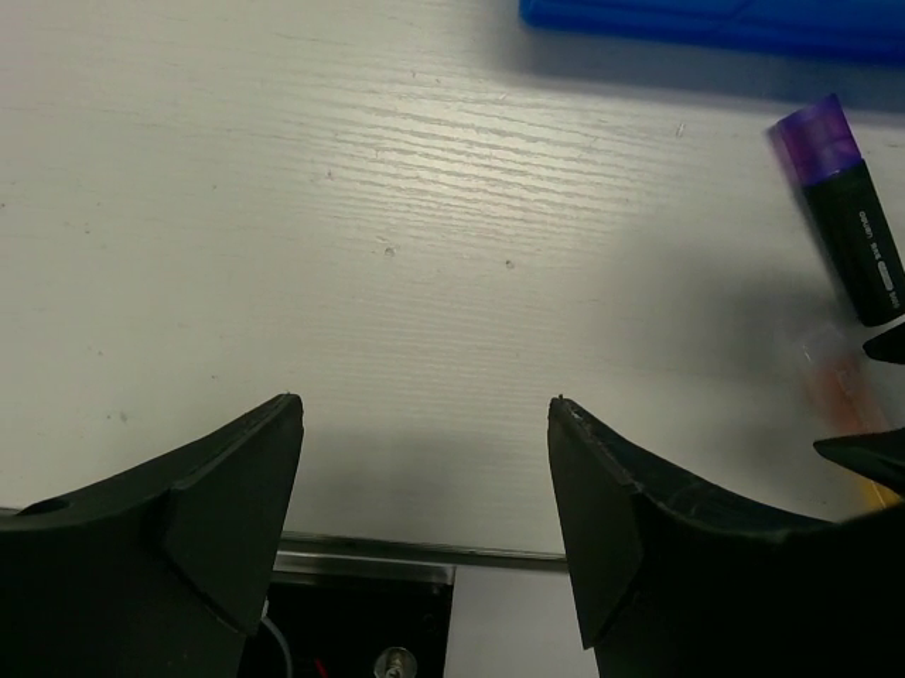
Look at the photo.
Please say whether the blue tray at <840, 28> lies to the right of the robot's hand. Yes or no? yes
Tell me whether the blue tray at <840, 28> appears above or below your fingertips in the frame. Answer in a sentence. In the frame, the blue tray at <840, 28> is above the fingertips.
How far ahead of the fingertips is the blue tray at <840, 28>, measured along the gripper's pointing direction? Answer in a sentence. In the gripper's forward direction, the gap from the tips to the blue tray at <840, 28> measures 16.3 centimetres.
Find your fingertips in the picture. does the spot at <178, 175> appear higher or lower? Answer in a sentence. In the picture, the spot at <178, 175> appears higher than the fingertips.
